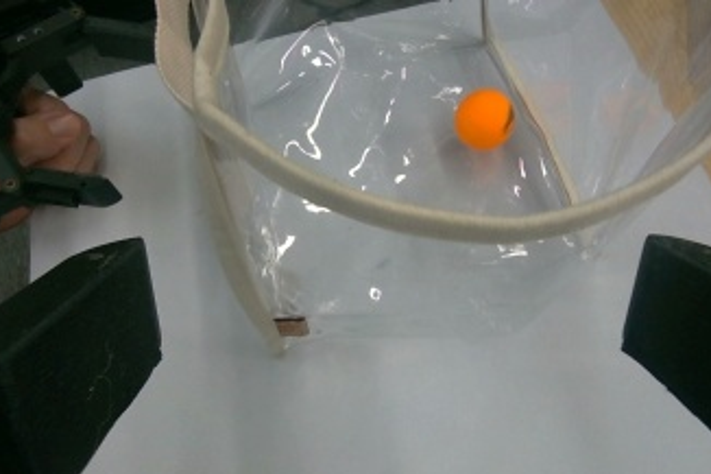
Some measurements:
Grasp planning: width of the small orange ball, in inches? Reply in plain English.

The span of the small orange ball from edge to edge is 1.6 inches.

